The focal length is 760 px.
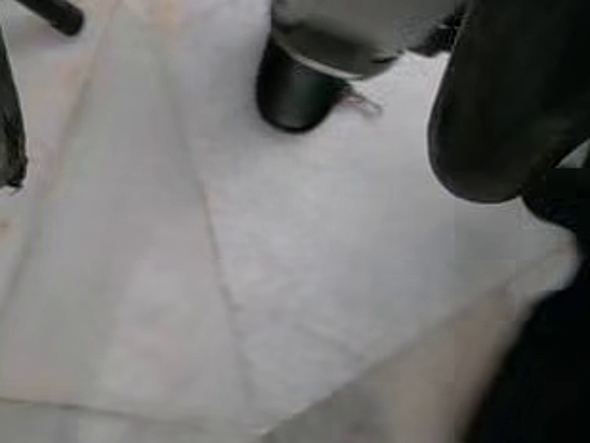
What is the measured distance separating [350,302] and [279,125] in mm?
153

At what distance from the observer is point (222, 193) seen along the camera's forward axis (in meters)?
0.607

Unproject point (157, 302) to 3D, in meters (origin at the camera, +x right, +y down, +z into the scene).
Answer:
(-0.109, 0.064, 0.602)

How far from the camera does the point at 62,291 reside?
0.591 meters

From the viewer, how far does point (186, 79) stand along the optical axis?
60.1cm

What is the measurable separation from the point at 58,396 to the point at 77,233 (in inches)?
5.12

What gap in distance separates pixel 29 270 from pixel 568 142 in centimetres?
55.6

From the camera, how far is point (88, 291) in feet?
1.948

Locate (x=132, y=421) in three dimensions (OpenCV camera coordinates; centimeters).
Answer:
(-12.9, 16.0, 60.1)

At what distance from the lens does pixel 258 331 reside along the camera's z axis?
0.614 meters

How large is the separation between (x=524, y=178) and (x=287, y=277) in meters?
0.524

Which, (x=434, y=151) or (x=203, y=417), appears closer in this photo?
(x=434, y=151)

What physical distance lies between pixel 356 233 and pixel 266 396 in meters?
0.149

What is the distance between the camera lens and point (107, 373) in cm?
59.7

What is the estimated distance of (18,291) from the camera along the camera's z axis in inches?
23.05

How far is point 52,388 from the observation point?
23.25 inches

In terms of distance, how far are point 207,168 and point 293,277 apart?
4.34 inches

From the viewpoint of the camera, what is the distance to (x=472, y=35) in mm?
91

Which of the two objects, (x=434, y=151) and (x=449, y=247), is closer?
(x=434, y=151)

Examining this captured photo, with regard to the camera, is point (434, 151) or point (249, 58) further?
point (249, 58)

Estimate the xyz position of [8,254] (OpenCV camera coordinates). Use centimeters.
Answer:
(-22.4, 2.6, 58.4)
